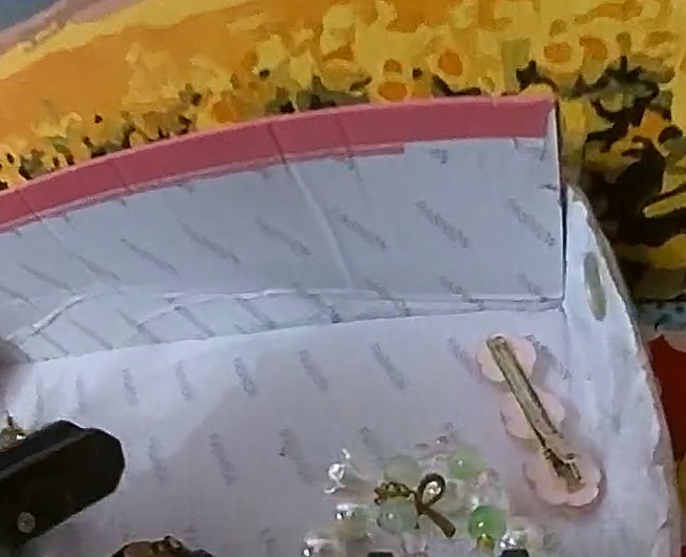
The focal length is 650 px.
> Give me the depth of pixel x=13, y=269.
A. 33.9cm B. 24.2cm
B.
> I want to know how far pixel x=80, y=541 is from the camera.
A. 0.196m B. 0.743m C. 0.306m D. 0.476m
A.
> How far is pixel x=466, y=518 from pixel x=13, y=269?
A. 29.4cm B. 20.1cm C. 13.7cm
B.
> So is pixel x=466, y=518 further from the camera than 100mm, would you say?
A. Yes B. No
A.
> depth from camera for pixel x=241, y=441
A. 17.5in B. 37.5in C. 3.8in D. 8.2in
D.
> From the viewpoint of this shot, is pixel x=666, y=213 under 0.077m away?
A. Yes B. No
B.
